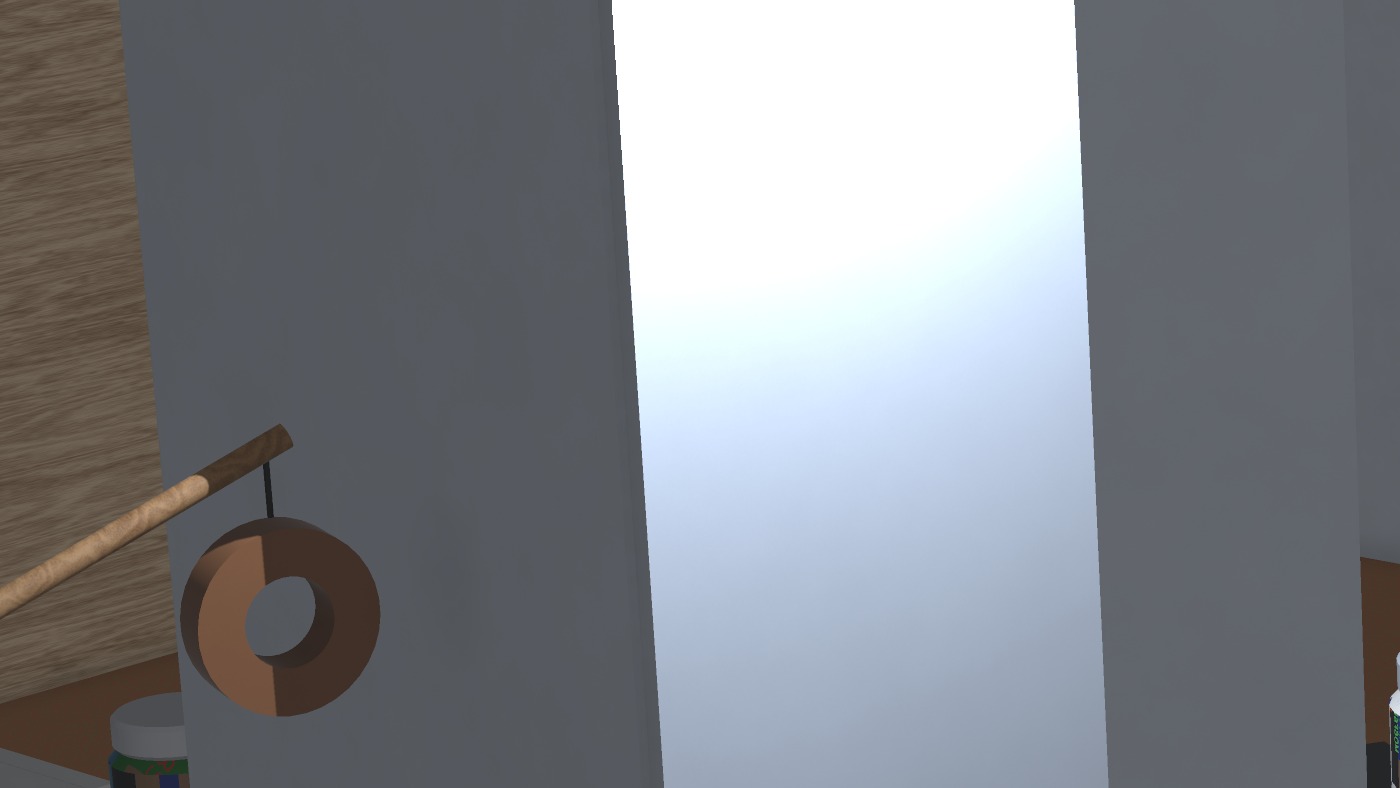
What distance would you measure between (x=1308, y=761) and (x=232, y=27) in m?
0.614

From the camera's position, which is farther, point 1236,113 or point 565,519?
point 1236,113

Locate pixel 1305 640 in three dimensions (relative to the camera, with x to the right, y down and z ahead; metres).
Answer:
(0.260, 0.106, 1.959)

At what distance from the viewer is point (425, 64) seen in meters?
1.530

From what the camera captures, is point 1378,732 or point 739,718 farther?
point 1378,732

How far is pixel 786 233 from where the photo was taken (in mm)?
1479

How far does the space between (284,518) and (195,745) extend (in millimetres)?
254

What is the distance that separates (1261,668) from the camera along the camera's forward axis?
1.956 m

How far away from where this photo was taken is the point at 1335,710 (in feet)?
6.459

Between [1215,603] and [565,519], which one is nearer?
[565,519]

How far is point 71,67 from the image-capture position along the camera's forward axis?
5.042 meters

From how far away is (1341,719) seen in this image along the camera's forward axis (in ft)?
6.464

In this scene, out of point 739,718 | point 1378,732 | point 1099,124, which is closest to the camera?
point 739,718

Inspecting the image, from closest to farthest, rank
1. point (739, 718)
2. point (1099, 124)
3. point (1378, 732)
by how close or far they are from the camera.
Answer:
point (739, 718), point (1099, 124), point (1378, 732)

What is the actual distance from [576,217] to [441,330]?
0.107 metres

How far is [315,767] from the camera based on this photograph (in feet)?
5.556

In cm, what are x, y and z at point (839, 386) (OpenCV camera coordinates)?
(4.6, -0.2, 150.0)

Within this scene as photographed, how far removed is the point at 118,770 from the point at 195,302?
12.47 inches

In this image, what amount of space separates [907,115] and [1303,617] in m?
0.530

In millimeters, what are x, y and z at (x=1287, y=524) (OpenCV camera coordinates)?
(251, 56, 1946)

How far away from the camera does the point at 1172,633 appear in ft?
6.375

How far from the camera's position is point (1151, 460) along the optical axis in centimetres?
192.5

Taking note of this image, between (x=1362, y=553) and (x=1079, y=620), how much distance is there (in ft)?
12.494
